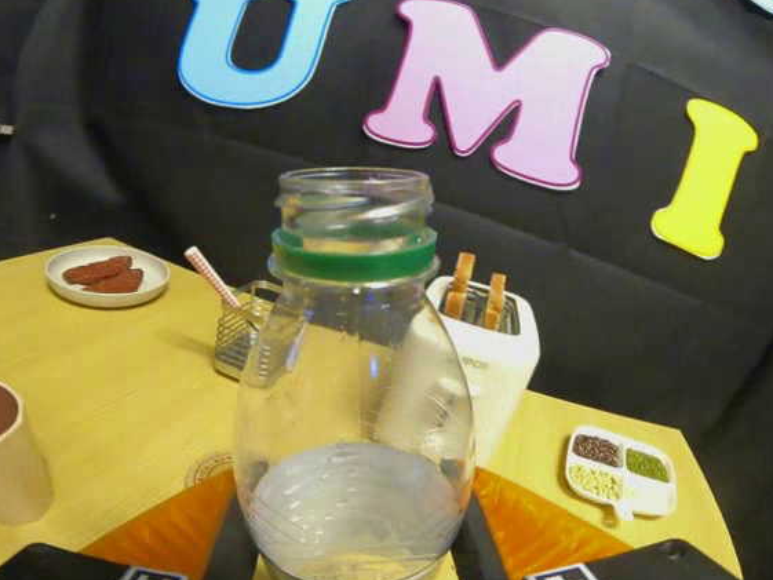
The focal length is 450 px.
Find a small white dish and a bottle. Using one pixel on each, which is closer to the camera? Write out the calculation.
Small white dish: pixel (80, 255), depth: about 67.0 cm
Bottle: pixel (356, 430), depth: about 9.0 cm
Depths: 9.0 < 67.0
Closer to the camera: bottle
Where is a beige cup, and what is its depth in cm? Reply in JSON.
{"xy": [0, 475], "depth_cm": 19.0}
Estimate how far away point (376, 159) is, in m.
0.667
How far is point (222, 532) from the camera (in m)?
0.097
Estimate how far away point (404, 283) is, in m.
0.092
